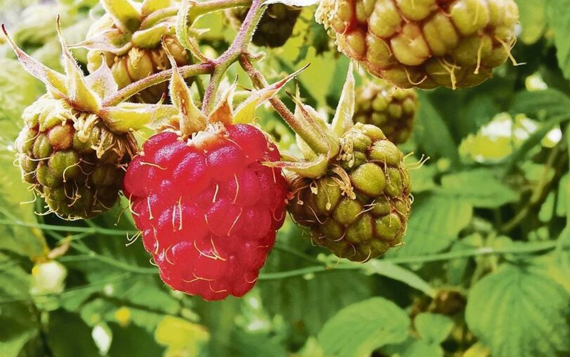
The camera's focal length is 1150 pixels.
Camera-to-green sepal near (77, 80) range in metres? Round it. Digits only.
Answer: 0.14
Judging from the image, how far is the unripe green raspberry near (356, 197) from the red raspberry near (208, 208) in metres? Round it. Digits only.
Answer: 0.02
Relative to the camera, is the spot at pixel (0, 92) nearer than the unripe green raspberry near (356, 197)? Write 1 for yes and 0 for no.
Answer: 0
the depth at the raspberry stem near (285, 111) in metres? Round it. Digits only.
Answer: 0.14
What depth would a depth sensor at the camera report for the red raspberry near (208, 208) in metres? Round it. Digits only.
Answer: 0.14
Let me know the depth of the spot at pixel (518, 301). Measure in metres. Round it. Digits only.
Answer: 0.20
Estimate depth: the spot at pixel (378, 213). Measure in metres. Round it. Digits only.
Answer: 0.14
